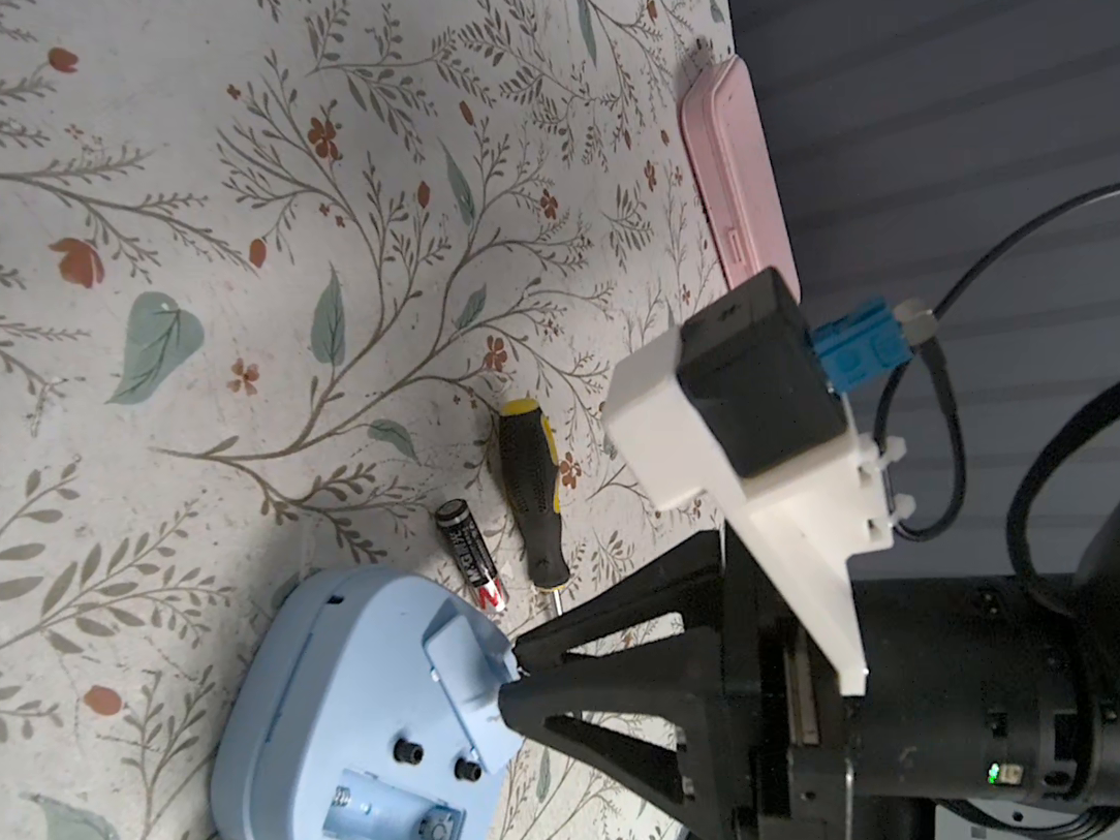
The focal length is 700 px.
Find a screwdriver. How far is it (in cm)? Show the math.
Pixel: (526, 448)
Opposite edges: (519, 400), (545, 591)
Apparent size = √((545 - 519)² + (591 - 400)²) = 193 px
Real size ≈ 8.3 cm
Depth = focal length · real size / apparent size = 700 · 8.3 / 193 = 30.1 cm
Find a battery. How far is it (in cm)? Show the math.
Pixel: (458, 526)
Opposite edges: (445, 501), (499, 613)
Apparent size = √((499 - 445)² + (613 - 501)²) = 124 px
Real size ≈ 5.0 cm
Depth = focal length · real size / apparent size = 700 · 5.0 / 124 = 28.2 cm
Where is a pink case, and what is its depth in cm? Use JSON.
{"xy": [719, 104], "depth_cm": 46.4}
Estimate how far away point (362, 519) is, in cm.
24.5
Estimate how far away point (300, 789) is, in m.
0.178
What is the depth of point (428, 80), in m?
0.279
